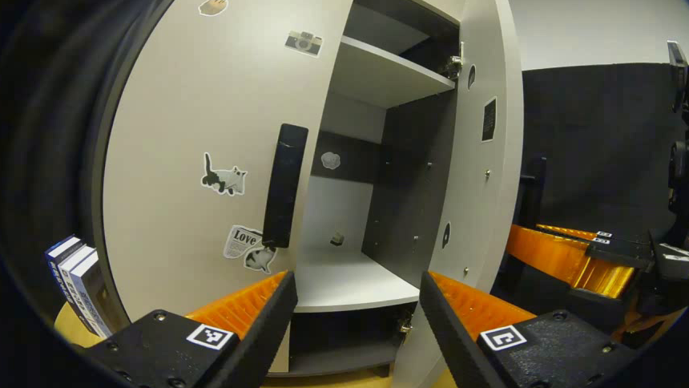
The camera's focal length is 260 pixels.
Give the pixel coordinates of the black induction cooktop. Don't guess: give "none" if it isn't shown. none
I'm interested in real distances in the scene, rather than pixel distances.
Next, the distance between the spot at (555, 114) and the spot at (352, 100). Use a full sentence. The spot at (352, 100) lies at a distance from the spot at (555, 114) of about 561 mm.
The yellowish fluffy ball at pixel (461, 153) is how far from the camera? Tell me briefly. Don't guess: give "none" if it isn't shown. none
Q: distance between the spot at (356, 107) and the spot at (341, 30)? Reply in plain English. Straight-line distance, the spot at (356, 107) to the spot at (341, 30): 365 mm.
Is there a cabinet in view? Yes.
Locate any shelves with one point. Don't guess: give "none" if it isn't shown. (384, 74)
